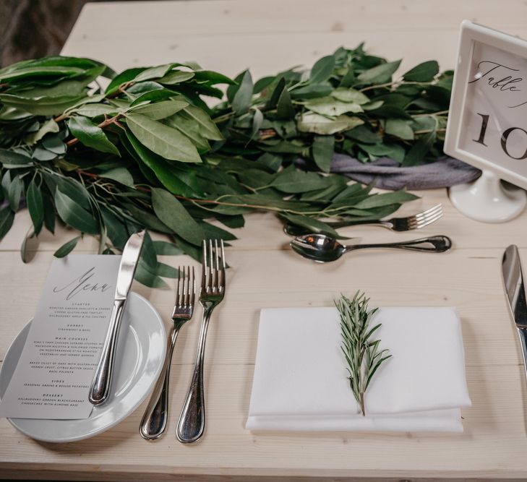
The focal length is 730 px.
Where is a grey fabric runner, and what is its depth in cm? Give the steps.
Position in the image: (405, 175)
Edges: (331, 170), (478, 175)
Span in pixels = sqrt((478 - 331)^2 + (175 - 170)^2) = 147 px
Actual span: about 17.5 cm
Distance from the camera = focal length * actual span / span in pixels = 730 * 17.5 / 147 = 86.9 cm
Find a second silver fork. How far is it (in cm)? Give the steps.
Position in the image: (209, 303)
Edges: (189, 442), (216, 240)
Span in pixels = sqrt((216 - 189)^2 + (442 - 240)^2) = 204 px
Actual span: about 20.9 cm
Distance from the camera = focal length * actual span / span in pixels = 730 * 20.9 / 204 = 74.8 cm
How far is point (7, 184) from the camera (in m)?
0.857
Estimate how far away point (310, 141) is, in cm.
90.7
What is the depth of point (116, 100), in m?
0.813
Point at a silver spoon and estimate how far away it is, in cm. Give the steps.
Position in the image: (336, 248)
Edges: (291, 247), (450, 244)
Span in pixels = sqrt((450 - 291)^2 + (247 - 244)^2) = 159 px
Actual span: about 17.7 cm
Distance from the camera = focal length * actual span / span in pixels = 730 * 17.7 / 159 = 81.3 cm
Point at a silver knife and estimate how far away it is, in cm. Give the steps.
Position in the image: (115, 319)
Edges: (96, 404), (136, 233)
Span in pixels = sqrt((136 - 96)^2 + (404 - 233)^2) = 176 px
Actual span: about 18.2 cm
Distance from the camera = focal length * actual span / span in pixels = 730 * 18.2 / 176 = 75.5 cm
